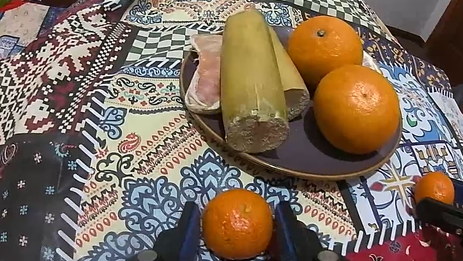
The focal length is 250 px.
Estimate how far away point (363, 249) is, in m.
0.133
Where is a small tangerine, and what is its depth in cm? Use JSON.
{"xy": [237, 223], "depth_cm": 11.1}
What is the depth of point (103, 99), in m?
0.164
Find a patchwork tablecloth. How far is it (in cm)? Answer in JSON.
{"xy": [33, 110], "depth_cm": 14.0}
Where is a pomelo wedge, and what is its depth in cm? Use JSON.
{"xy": [204, 77], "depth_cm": 16.8}
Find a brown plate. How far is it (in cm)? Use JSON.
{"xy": [321, 168], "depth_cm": 15.1}
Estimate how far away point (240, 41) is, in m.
0.153
